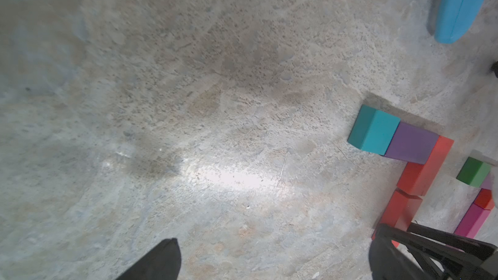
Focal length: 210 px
In which lateral direction, left or right, does the teal block at [373, 129] sit relative to the gripper?
right

How far is it from the fingertips to the dark green block at [472, 170]?
about 27.7 cm

Compute the depth of the teal block at [373, 129] in camera coordinates.
about 14.8 cm

